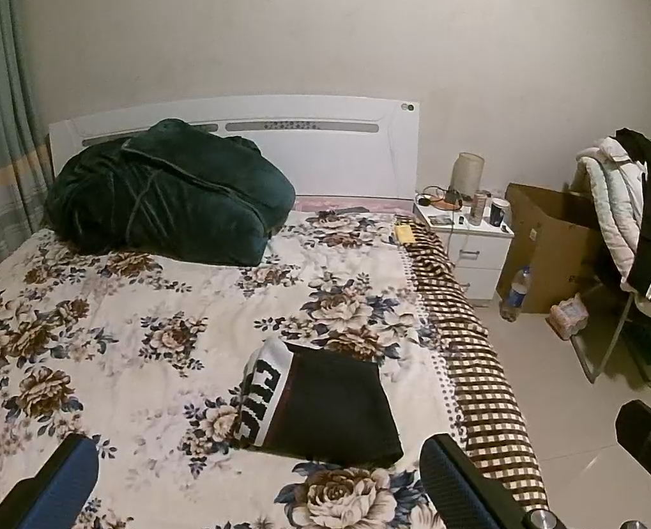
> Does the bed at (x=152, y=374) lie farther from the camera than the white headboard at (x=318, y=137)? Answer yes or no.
no
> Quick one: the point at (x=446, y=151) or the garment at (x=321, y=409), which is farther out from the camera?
the point at (x=446, y=151)
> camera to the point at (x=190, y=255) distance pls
125.3 cm
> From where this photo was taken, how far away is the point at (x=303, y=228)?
150.4 cm
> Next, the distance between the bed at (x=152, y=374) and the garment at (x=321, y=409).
41.3 cm
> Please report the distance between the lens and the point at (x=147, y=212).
120.7 cm
